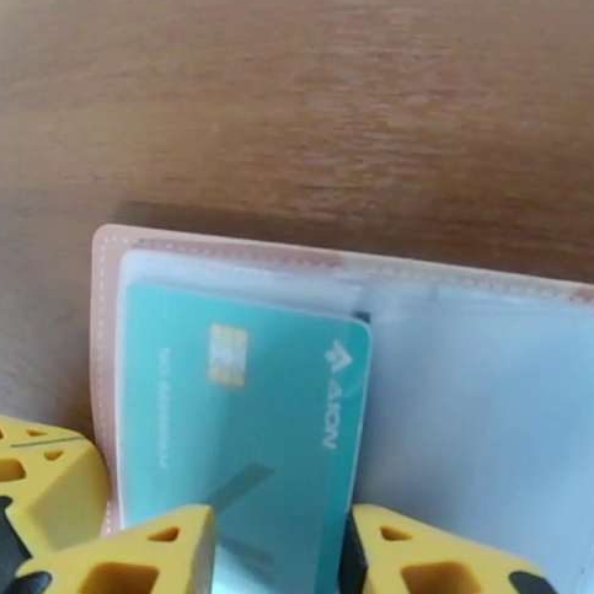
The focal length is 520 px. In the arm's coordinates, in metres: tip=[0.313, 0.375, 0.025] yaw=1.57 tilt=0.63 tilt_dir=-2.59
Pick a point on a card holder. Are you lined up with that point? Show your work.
Card holder: pixel (588, 432)
Spot straight below the gripper: (310, 509)
Gap right in the image ~ 0.052 m
Gap up in the image ~ 0.015 m
Image right, in the arm's axes = (cos(yaw), sin(yaw)) = (cos(1.57), sin(1.57)) = (0.001, 1.000)
Image up, in the arm's axes = (-sin(yaw), cos(yaw)) = (-1.000, 0.001)
Move = gap right * image right + gap up * image up = 0.052 * (0.001, 1.000) + 0.015 * (-1.000, 0.001) = (-0.015, 0.052) m
Goal = tip + move = (0.313, 0.375) + (-0.015, 0.052) = (0.298, 0.427) m
Length of the move = sqrt((-0.015)**2 + 0.052**2) = 0.054 m
Lined up (within 0.02 m)? 0.054 >= 0.02, so no
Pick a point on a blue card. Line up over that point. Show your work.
Blue card: pixel (244, 395)
Spot straight below the gripper: (310, 509)
Gap right in the image ~ -0.014 m
Gap up in the image ~ 0.022 m
Image right, in the arm's axes = (cos(yaw), sin(yaw)) = (cos(1.57), sin(1.57)) = (0.001, 1.000)
Image up, in the arm's axes = (-sin(yaw), cos(yaw)) = (-1.000, 0.001)
Move = gap right * image right + gap up * image up = -0.014 * (0.001, 1.000) + 0.022 * (-1.000, 0.001) = (-0.022, -0.014) m
Goal = tip + move = (0.313, 0.375) + (-0.022, -0.014) = (0.291, 0.361) m
Length of the move = sqrt((-0.022)**2 + (-0.014)**2) = 0.026 m
Lined up before the move (within 0.02 m)? 0.026 >= 0.02, so no
